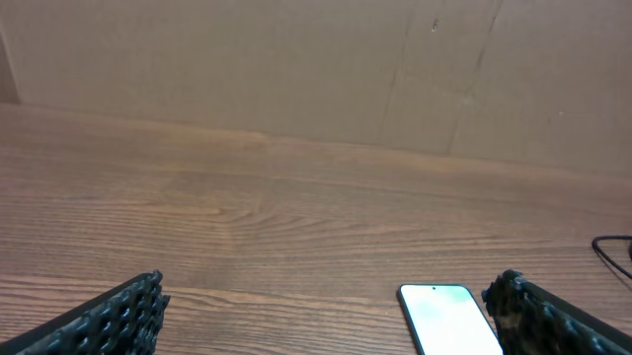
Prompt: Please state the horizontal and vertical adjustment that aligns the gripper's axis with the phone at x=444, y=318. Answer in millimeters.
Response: 118 mm right and 171 mm down

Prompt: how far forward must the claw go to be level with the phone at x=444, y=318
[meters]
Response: 0.14 m

